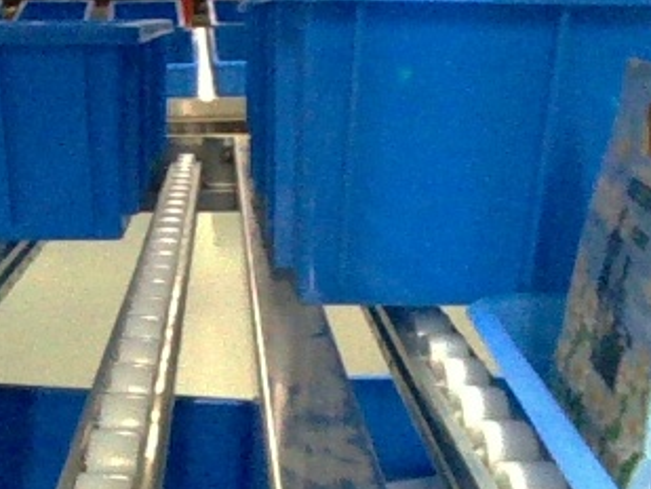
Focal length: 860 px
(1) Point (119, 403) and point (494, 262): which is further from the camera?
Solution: Of point (119, 403) and point (494, 262), the one with the larger depth is point (494, 262).
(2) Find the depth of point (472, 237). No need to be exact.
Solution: The camera is separated from point (472, 237) by 46 cm.
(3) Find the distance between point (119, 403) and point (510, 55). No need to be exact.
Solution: The Euclidean distance from point (119, 403) to point (510, 55) measures 25 cm.
